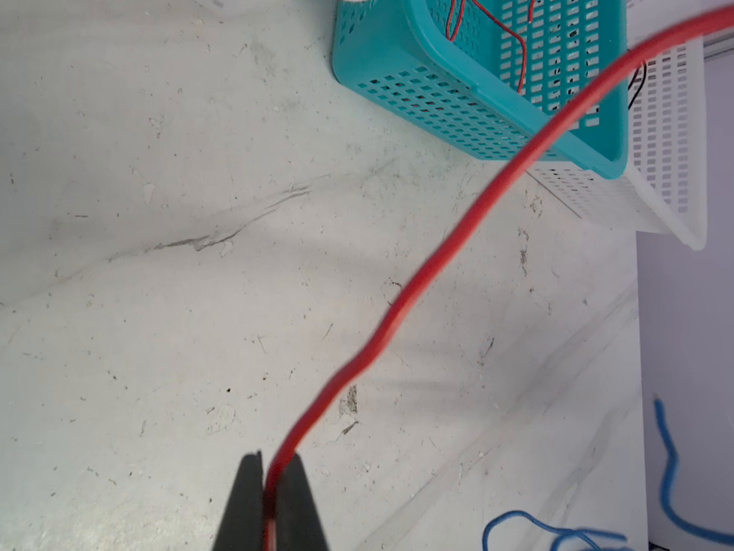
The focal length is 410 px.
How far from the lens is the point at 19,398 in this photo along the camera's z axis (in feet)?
0.531

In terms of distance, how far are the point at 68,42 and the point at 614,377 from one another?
2.353ft

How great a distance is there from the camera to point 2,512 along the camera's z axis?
15.7 cm

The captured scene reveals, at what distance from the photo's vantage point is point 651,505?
0.767m

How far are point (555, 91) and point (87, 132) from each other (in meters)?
0.390

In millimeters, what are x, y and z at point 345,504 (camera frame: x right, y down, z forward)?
(-18, 148, 303)

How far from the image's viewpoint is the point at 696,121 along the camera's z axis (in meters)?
0.595

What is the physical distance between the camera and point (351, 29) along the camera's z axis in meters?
0.276

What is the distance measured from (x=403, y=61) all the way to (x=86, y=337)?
0.230 metres

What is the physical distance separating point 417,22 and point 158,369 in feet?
0.697

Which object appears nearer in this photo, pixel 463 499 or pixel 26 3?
pixel 26 3

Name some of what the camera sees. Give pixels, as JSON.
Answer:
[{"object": "red strand", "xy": [426, 277]}, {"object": "red cable", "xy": [457, 231]}]

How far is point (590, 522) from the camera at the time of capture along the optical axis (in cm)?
58.1

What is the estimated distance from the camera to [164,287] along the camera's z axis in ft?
0.693

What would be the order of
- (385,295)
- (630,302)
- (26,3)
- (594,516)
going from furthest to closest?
(630,302) > (594,516) > (385,295) > (26,3)

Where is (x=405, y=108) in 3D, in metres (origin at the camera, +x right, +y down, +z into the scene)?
(0.027, -0.122, 0.329)

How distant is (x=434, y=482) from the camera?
37.3cm

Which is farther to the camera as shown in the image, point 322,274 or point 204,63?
point 322,274
